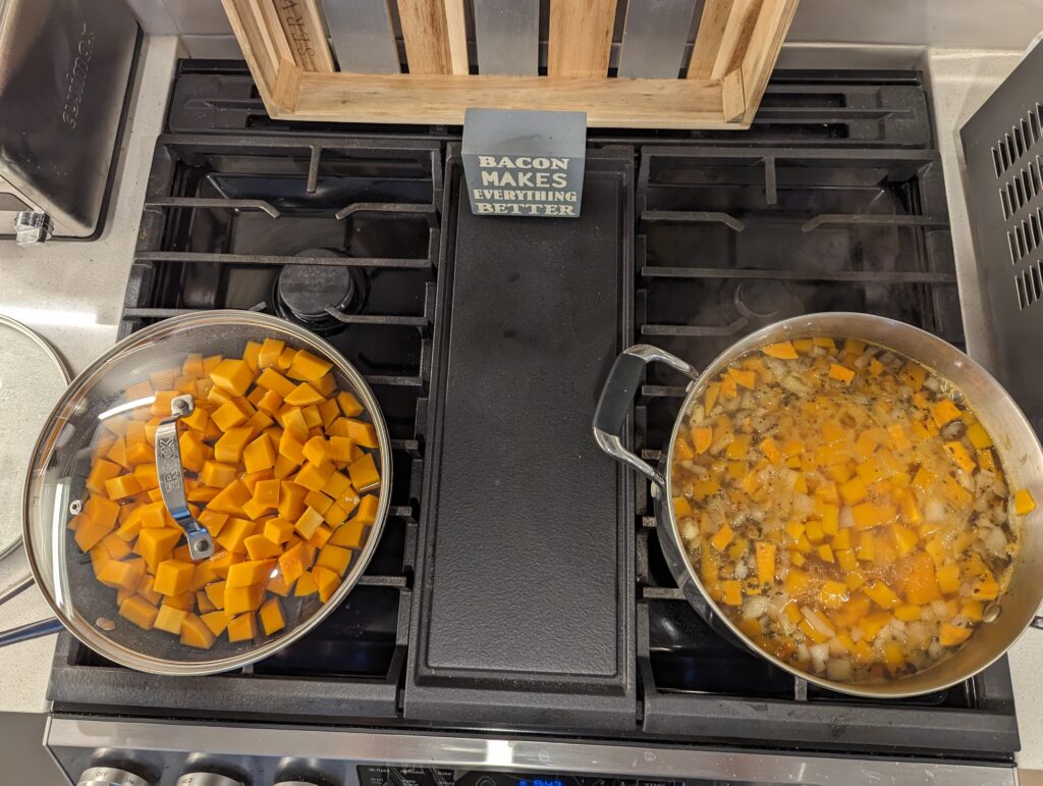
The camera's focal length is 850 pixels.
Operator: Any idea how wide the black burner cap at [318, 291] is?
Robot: 3.1 inches
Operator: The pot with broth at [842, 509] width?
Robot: 10.7 inches
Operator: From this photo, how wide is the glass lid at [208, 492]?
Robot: 11.6 inches
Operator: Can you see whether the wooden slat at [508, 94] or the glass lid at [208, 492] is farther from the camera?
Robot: the wooden slat
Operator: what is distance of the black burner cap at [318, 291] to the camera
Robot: 29.1 inches
